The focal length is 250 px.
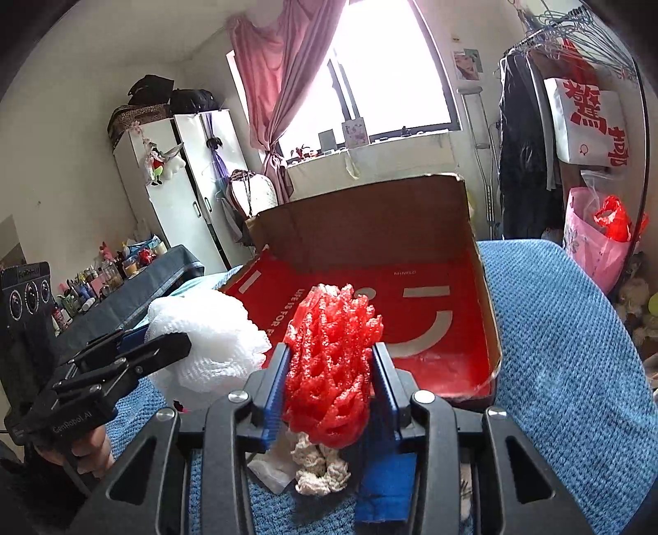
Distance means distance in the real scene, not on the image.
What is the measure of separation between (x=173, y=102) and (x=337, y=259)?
2103 mm

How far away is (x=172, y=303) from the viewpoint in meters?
0.15

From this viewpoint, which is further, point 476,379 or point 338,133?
point 338,133

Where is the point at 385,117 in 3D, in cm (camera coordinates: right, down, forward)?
(42.3, -128.3, 157.4)

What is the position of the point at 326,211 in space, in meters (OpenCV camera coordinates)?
(-0.006, -0.119, 0.391)

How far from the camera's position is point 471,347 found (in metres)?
0.22

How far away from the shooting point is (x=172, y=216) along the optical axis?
1.46 meters

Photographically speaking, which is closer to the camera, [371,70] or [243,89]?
[371,70]

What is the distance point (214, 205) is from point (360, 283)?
1.74 metres

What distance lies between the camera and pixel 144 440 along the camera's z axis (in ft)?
0.15

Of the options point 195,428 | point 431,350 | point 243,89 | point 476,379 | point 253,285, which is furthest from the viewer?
point 243,89

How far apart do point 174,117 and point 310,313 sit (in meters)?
2.02

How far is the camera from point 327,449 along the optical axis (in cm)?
16.4

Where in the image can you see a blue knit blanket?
(555,350)

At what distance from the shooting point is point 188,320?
139mm

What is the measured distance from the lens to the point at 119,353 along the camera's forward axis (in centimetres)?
13.3

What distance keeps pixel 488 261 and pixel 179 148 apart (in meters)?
1.87

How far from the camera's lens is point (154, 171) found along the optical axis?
3.954ft
